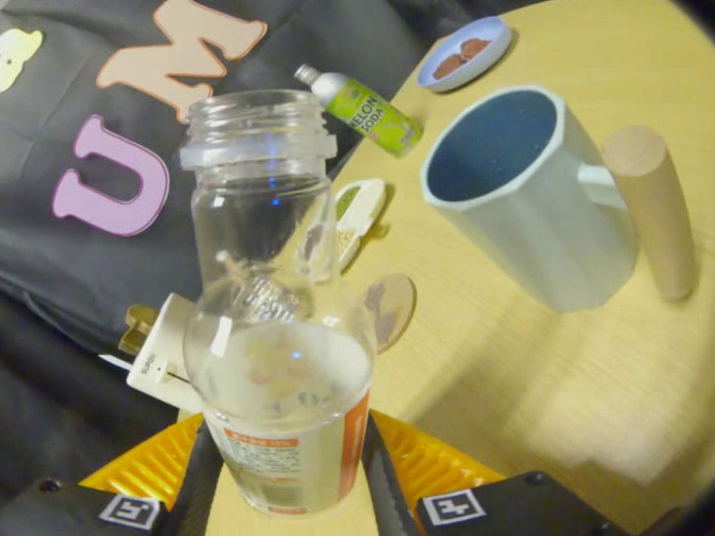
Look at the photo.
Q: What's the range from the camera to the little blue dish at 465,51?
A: 42.0 centimeters
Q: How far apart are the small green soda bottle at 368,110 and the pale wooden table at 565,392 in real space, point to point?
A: 39.4 centimeters
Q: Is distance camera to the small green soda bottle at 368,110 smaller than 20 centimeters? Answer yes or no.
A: no
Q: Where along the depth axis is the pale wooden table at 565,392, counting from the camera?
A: 14.1 centimeters
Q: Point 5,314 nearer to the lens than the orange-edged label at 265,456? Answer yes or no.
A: no
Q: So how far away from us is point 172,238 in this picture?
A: 71.8 centimeters
